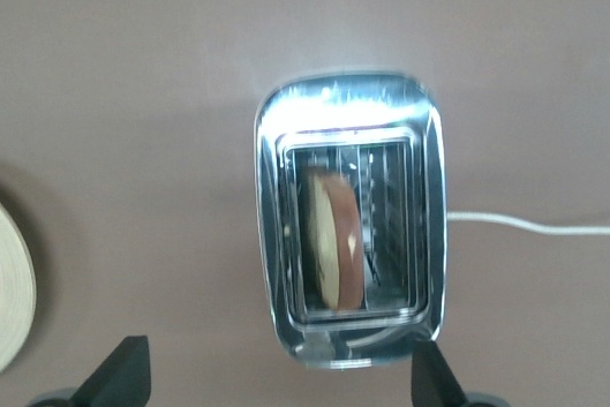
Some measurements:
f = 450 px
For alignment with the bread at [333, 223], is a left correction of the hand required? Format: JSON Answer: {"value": false}
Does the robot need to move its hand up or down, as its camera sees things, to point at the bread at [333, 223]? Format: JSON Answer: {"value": "up"}
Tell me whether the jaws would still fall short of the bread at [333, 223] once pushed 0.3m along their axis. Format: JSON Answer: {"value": false}
